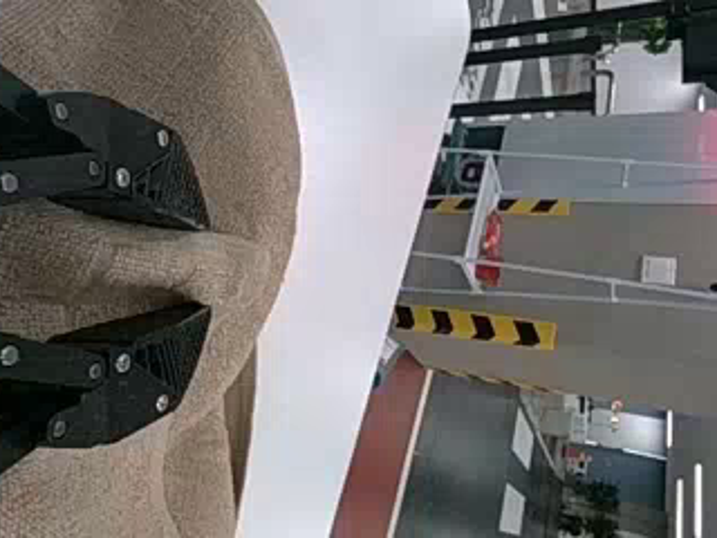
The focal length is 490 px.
Q: At what distance from the camera does the point at 424,326 appear? No need to be exact.
A: 2.3 metres
Q: The point at 346,297 is how far from the camera? No need to be exact.
A: 0.5 metres
Q: depth from camera for the point at 581,451
No need to be exact.
A: 12.9 metres
Q: Range to the point at 507,483? No need to be exact.
A: 5.8 metres
